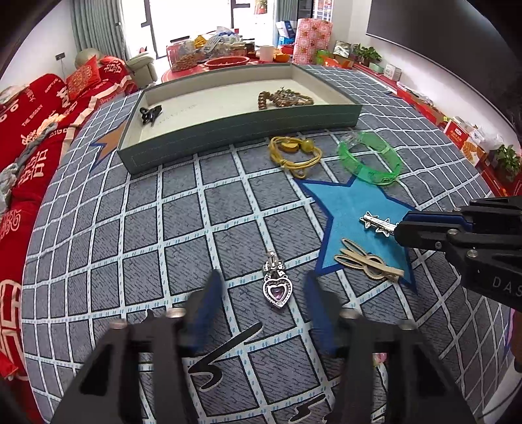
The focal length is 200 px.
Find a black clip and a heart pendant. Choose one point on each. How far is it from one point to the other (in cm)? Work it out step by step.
Black clip: at (150, 114), depth ≈ 22.1 cm
Heart pendant: at (277, 289), depth ≈ 12.0 cm
Offset across the image ≈ 25.7 cm
Depth offset = 22.1 − 12.0 = 10.1 cm
Straight-line distance = √(offset across the image² + depth offset²) = √(25.7² + 10.1²) = 27.6 cm
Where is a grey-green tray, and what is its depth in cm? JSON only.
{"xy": [235, 137], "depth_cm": 19.3}
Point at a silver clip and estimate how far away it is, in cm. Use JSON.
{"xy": [377, 223], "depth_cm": 14.2}
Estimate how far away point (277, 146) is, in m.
0.178
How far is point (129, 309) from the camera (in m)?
0.110
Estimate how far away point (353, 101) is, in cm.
21.5
